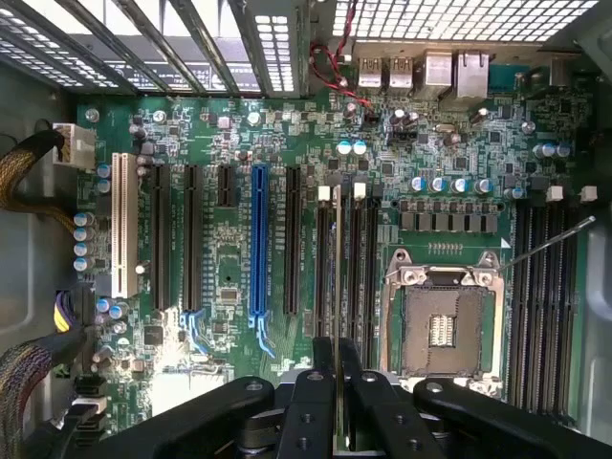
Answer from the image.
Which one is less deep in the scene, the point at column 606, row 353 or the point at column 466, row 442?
point at column 466, row 442
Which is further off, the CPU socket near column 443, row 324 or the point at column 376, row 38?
CPU socket near column 443, row 324
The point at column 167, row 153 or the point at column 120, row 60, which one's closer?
point at column 120, row 60
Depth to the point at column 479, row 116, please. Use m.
0.222
